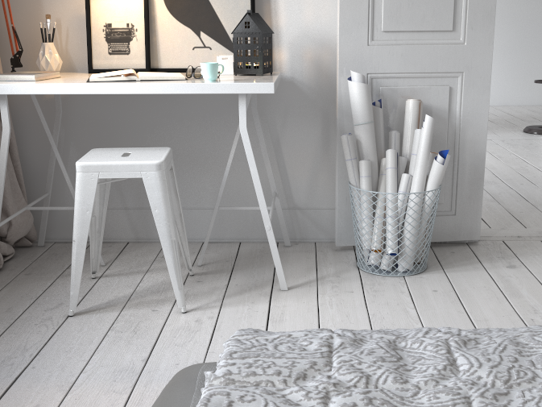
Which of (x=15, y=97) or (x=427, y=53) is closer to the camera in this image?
(x=427, y=53)

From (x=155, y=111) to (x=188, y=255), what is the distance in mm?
733

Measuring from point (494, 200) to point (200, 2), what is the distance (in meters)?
2.05

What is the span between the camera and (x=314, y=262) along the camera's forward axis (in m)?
3.02

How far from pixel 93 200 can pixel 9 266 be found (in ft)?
2.71

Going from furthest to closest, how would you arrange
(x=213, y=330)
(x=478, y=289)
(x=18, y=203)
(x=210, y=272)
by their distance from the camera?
1. (x=18, y=203)
2. (x=210, y=272)
3. (x=478, y=289)
4. (x=213, y=330)

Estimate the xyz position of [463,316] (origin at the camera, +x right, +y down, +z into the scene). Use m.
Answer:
(0.66, 0.39, 2.43)

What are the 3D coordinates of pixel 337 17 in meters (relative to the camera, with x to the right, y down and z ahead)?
(0.27, -0.76, 2.94)

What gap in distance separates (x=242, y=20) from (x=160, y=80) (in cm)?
43

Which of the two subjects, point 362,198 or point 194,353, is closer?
point 194,353

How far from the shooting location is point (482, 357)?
2.62 feet

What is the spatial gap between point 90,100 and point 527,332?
8.72 feet

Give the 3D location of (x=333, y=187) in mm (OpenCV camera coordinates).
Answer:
(286, -73, 3249)

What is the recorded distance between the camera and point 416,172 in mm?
2826

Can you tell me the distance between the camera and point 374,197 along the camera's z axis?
2934mm

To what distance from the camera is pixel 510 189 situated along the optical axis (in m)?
4.32

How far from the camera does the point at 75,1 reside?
311 cm

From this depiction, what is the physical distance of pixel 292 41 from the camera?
10.2ft

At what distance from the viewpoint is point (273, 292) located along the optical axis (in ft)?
8.81

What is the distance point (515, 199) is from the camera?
4.08m

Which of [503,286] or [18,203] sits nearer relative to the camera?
[503,286]

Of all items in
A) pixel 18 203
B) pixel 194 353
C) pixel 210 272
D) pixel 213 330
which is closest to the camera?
pixel 194 353

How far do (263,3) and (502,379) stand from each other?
2564 millimetres
